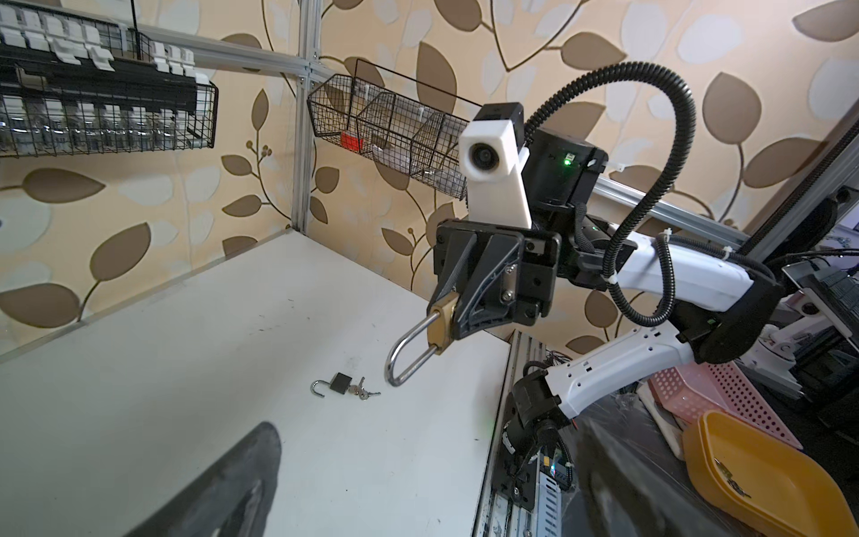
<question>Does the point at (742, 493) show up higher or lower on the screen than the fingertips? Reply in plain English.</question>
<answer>The point at (742, 493) is lower in the frame.</answer>
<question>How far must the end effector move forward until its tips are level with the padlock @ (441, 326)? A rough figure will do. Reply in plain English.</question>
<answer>Projected onto the approach axis, the distance from the fingertips to the padlock @ (441, 326) comes to 8 cm.</answer>
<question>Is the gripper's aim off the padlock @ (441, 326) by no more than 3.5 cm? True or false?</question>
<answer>true</answer>
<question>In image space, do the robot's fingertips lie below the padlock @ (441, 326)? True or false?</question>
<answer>True.</answer>
